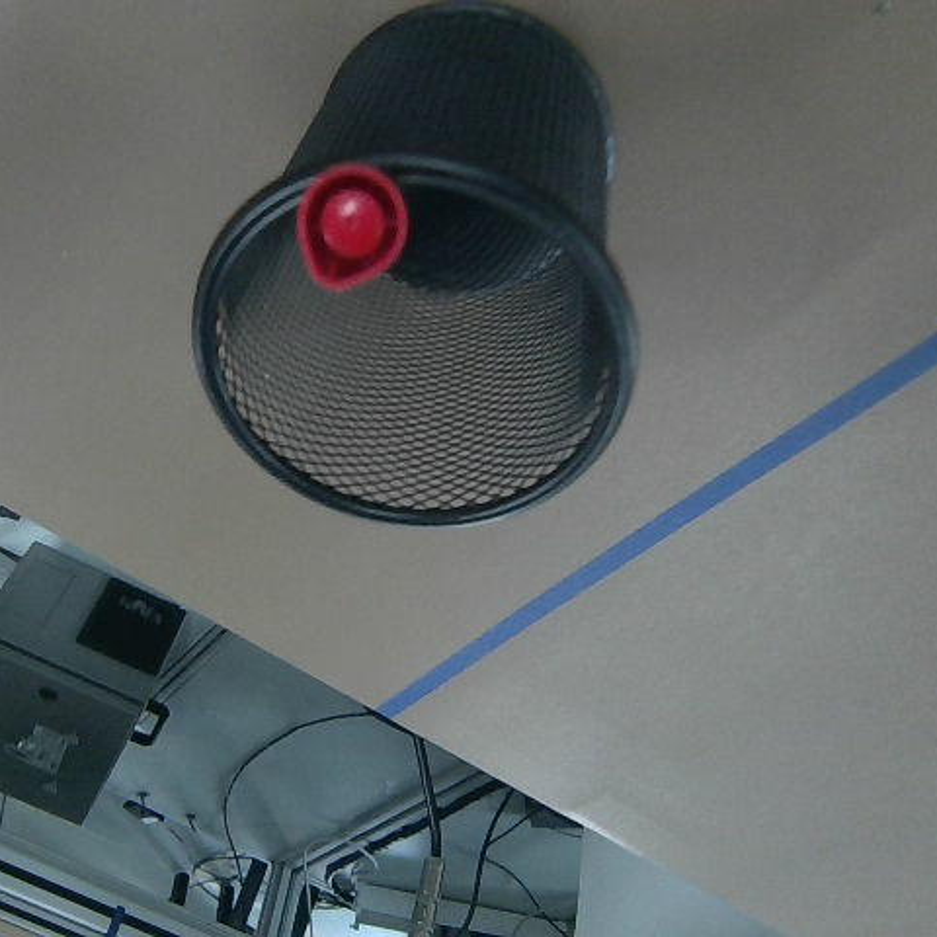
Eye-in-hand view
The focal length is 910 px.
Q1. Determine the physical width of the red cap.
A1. It measures about 0.8 inches.

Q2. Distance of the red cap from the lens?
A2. That's 6.2 inches.

